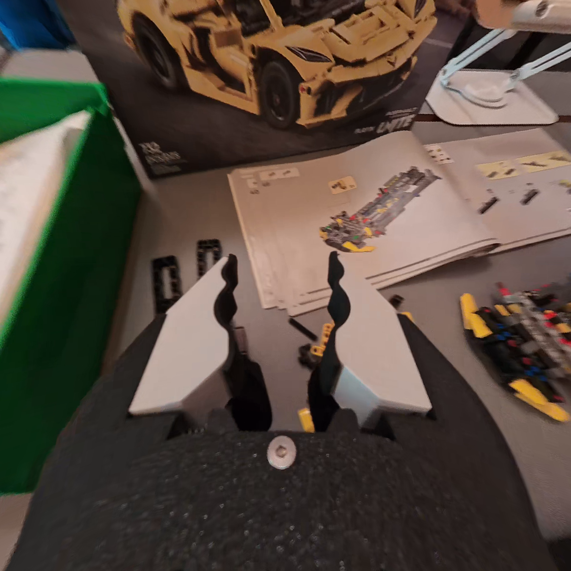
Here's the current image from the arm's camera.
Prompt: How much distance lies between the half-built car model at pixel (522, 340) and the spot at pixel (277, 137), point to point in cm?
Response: 33.6 centimetres

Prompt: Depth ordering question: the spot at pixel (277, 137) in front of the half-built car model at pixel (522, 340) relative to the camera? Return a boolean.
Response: false

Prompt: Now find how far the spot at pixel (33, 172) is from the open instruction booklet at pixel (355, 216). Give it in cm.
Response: 29.3 centimetres

